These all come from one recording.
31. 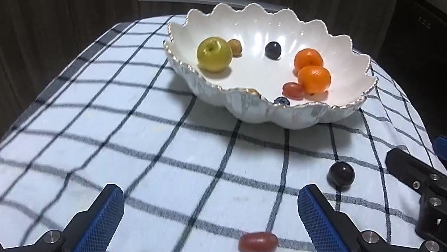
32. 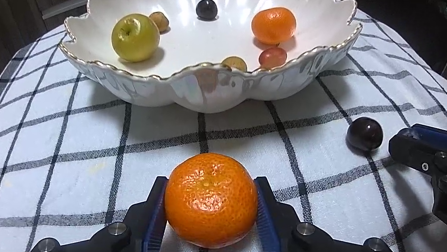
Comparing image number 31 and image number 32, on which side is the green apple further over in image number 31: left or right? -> right
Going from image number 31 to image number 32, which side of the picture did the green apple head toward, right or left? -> left
